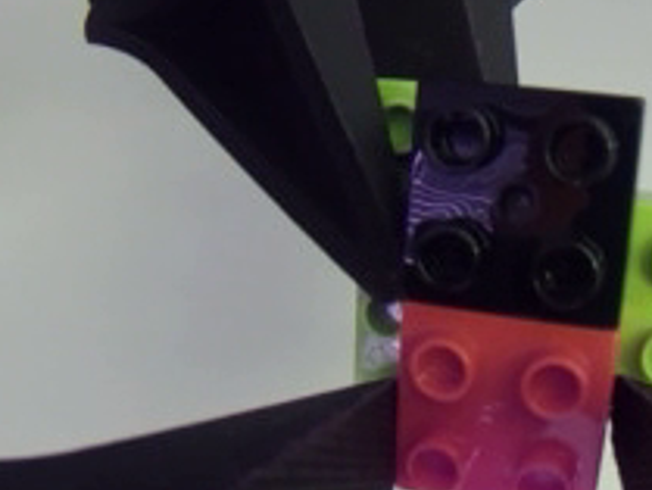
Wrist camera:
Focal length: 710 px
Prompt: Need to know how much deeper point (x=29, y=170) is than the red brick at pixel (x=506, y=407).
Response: approx. 28.2 cm

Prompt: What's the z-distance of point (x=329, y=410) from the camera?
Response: approx. 8.0 cm

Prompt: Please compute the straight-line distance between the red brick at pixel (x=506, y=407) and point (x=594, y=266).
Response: approx. 2.5 cm

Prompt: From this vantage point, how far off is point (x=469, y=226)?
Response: approx. 9.5 cm

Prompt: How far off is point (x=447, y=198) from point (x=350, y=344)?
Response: approx. 23.7 cm

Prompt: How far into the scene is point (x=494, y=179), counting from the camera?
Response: approx. 9.3 cm

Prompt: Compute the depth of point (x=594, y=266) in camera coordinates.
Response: approx. 8.9 cm

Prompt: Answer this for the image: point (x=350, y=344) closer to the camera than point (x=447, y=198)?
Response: nope

